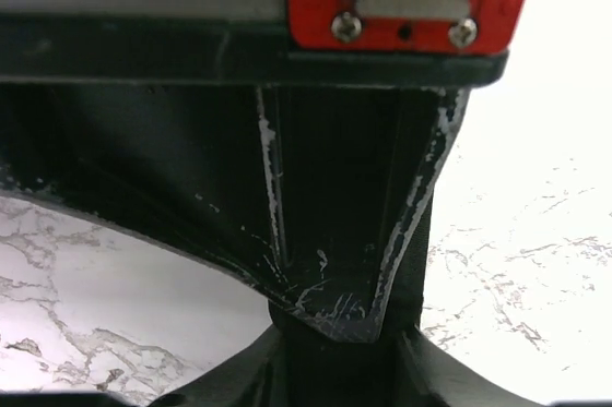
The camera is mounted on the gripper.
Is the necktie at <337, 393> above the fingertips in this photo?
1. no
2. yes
1

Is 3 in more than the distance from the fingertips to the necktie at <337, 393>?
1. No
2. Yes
2

